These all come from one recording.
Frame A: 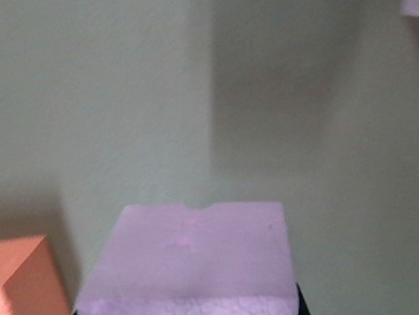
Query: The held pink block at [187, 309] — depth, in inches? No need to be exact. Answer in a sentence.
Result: The range from the camera to the held pink block at [187, 309] is 5 in.
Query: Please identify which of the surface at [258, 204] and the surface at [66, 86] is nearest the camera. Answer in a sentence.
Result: Of the surface at [258, 204] and the surface at [66, 86], the lower depth value goes to the surface at [258, 204].
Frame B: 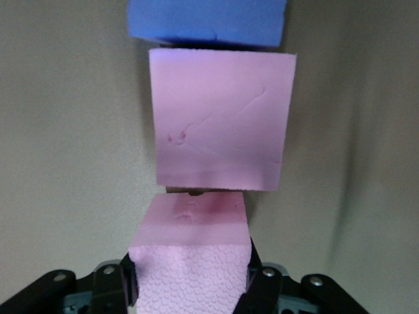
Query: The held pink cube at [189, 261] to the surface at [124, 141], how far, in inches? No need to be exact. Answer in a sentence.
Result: distance from the held pink cube at [189, 261] to the surface at [124, 141] is roughly 4 in
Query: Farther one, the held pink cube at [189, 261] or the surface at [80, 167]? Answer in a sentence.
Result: Of the held pink cube at [189, 261] and the surface at [80, 167], the one farther from the camera is the surface at [80, 167].
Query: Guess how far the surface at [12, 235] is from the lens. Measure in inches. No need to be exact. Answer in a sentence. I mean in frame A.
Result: Relative to the camera, the surface at [12, 235] sits at a depth of 12 in.
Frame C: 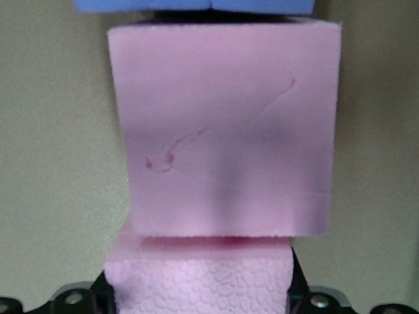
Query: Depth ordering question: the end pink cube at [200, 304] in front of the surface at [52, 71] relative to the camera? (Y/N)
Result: Y
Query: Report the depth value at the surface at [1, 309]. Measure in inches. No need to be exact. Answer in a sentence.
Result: Looking through the camera, the surface at [1, 309] is about 4 in away.
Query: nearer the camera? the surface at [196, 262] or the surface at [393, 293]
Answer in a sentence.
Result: Of the surface at [196, 262] and the surface at [393, 293], the lower depth value goes to the surface at [196, 262].
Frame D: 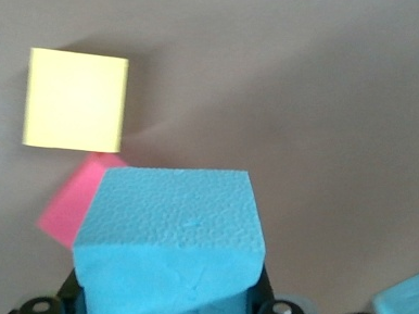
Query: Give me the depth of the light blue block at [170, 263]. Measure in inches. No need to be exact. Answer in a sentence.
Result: The light blue block at [170, 263] has a depth from the camera of 5 in.
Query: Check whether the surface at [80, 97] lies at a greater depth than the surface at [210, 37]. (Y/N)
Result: N
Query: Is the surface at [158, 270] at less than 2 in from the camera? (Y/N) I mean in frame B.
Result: N
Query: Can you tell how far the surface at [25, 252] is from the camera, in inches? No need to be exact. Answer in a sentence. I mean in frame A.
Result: The estimated depth of the surface at [25, 252] from the camera is 11 in.
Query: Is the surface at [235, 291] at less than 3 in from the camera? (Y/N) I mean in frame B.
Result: N
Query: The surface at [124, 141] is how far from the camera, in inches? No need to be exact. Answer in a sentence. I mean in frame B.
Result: Seen from the camera, the surface at [124, 141] lies at a depth of 7 in.
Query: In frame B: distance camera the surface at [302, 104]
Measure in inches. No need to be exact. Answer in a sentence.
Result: Relative to the camera, the surface at [302, 104] sits at a depth of 7 in.
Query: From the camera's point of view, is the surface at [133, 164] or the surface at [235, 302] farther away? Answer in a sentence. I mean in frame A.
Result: In terms of distance to the camera, between the surface at [235, 302] and the surface at [133, 164] the larger belongs to the surface at [133, 164].
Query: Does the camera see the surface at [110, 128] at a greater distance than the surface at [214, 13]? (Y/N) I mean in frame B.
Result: Y
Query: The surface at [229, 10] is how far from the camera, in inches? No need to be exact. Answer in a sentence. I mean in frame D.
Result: The camera is separated from the surface at [229, 10] by 13 in.
